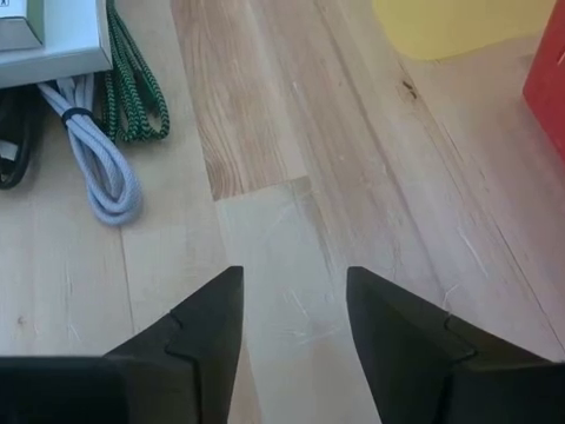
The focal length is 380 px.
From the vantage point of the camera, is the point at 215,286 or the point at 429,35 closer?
the point at 215,286

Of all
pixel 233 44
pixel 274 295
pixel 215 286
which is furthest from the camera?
pixel 233 44

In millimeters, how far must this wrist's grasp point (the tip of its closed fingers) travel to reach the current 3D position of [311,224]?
57

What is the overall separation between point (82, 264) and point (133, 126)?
0.219ft

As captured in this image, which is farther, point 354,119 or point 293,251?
point 354,119

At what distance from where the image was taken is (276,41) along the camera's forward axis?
0.658 ft

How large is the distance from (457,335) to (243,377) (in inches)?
3.85

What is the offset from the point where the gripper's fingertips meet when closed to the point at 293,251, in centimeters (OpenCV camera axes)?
(0.0, -0.3, 5.1)

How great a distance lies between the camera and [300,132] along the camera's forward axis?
0.180 m

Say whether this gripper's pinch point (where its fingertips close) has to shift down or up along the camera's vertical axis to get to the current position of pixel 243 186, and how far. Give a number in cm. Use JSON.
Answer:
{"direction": "up", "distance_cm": 3.0}

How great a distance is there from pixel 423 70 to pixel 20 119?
192 millimetres

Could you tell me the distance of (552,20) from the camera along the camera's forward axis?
0.139 meters

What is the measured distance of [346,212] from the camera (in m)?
0.164

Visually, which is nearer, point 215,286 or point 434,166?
point 215,286

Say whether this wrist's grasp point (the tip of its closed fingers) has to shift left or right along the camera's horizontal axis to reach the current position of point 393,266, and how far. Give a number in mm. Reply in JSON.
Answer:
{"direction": "right", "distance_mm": 40}

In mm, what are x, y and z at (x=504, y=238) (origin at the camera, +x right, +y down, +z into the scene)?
(88, 10, 156)

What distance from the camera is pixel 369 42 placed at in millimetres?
196

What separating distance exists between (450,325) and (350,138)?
0.119 m

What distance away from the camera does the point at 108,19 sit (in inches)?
7.70

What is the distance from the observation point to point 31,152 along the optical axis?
18.7 cm

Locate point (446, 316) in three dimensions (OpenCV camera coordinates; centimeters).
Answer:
(3.2, 2.0, 7.6)

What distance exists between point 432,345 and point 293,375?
9.0 cm

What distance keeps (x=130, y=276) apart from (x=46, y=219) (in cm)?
5.3

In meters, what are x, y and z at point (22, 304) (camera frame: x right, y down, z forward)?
(-0.114, 0.040, 0.160)

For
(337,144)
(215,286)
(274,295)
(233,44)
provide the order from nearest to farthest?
(215,286) → (274,295) → (337,144) → (233,44)

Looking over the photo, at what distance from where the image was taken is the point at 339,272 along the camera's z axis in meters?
0.156

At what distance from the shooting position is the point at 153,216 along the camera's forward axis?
6.70 inches
